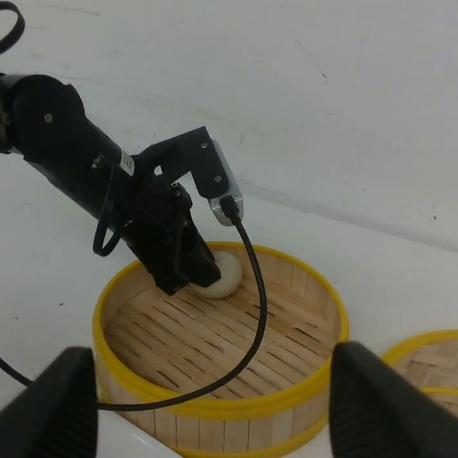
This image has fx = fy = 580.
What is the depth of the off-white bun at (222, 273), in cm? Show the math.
Actual span ≈ 5.2 cm
Endpoints: (205, 297), (236, 257)
Span in pixels = sqrt((236 - 205)^2 + (297 - 257)^2) = 51 px
Distance = focal length * actual span / span in pixels = 580 * 5.2 / 51 = 59.1 cm
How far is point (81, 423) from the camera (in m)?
0.104
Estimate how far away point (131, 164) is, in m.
0.456
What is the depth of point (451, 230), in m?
0.725
